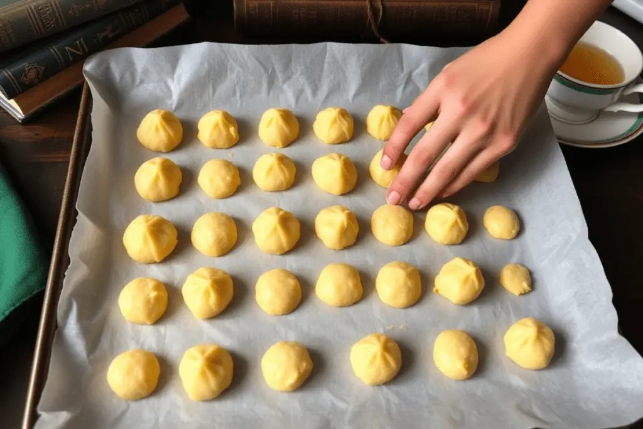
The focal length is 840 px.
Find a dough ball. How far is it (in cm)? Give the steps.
Pixel: (206, 371)
Edges: (192, 400), (218, 345)
Size in pixels = sqrt((218 - 192)^2 + (400 - 345)^2) = 61 px
True size: about 3.8 cm
Depth = focal length * true size / size in pixels = 840 * 3.8 / 61 = 52.3 cm
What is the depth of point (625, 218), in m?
0.609
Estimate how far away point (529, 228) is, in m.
0.606
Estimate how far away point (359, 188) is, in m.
0.627
